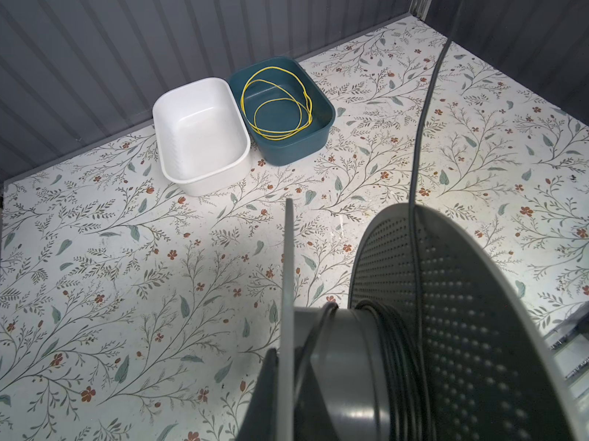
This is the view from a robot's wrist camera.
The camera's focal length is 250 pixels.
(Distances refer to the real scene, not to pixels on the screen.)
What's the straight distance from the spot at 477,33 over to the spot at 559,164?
About 41.4 cm apart.
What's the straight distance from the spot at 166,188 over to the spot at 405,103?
About 54.6 cm apart.
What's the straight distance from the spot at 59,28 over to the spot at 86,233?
About 34.0 cm apart.
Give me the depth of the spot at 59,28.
Depth: 41.8 cm.
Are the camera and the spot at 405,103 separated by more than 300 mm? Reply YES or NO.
YES
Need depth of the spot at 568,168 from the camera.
The depth is 47.5 cm.
